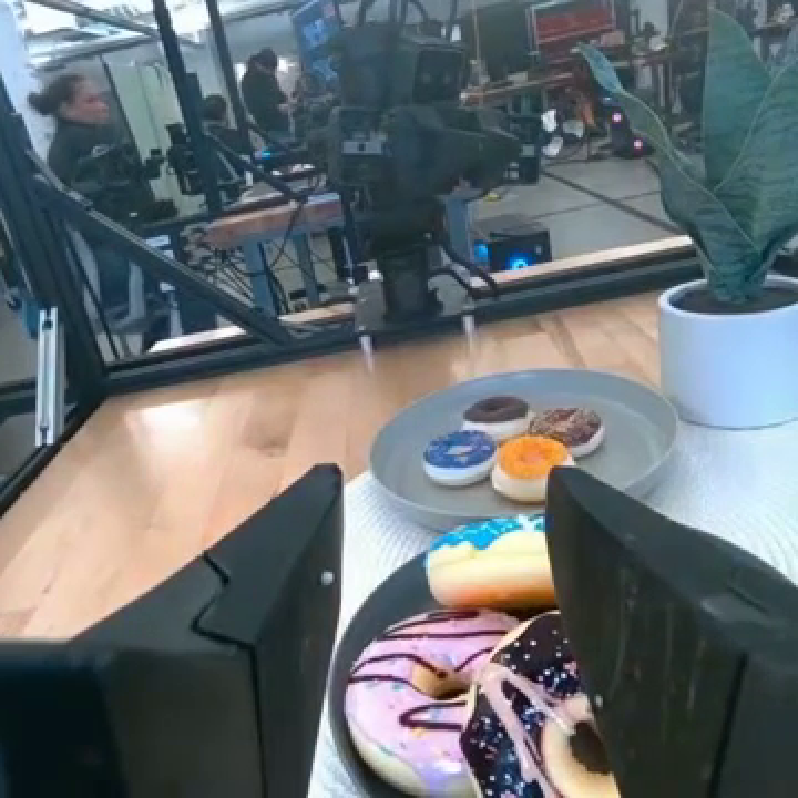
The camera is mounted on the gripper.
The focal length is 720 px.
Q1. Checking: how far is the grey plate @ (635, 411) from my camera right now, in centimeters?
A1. About 48.7 centimetres

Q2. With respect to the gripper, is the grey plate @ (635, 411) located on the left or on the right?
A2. Right

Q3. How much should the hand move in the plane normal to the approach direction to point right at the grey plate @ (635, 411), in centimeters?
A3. Right: 16.6 centimetres, down: 12.1 centimetres

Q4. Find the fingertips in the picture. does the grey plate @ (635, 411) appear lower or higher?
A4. Higher

